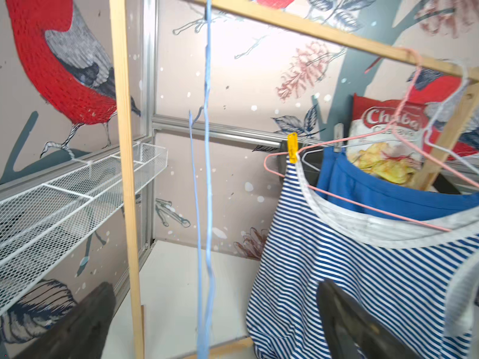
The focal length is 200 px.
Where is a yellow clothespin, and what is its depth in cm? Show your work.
Location: (292, 137)
Opposite edges: (292, 133), (294, 163)
Size in the image = √((294 - 292)² + (163 - 133)²) = 30 px
True size ≈ 5.7 cm
Depth = focal length · true size / size in the image = 200 · 5.7 / 30 = 38.0 cm
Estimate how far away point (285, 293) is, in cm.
44.6
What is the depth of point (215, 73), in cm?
59.3
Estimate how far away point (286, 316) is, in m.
0.445
